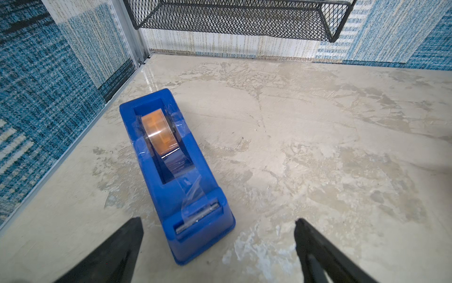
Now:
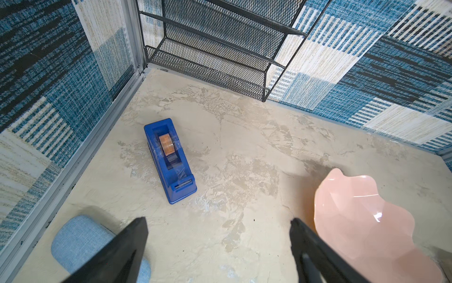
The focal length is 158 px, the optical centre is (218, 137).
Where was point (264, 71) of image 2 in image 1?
[316, 8]
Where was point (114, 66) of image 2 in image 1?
[101, 55]
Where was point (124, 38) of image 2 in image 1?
[113, 19]
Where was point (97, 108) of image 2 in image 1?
[78, 111]
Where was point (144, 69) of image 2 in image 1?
[145, 60]
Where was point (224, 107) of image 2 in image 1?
[260, 80]
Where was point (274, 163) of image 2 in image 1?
[385, 149]
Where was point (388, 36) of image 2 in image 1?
out of view
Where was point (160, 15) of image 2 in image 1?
out of view
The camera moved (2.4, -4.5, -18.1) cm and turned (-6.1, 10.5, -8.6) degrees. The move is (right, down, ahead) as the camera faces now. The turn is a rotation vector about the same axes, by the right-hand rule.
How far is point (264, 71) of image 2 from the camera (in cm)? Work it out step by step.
Same point in image 1: (316, 8)
Lens distortion: small, but non-square pixels can throw off triangulation
Estimated depth ≈ 48.6 cm
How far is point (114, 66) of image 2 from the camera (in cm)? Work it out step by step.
Same point in image 1: (101, 55)
Lens distortion: small, but non-square pixels can throw off triangulation
Estimated depth ≈ 44.0 cm
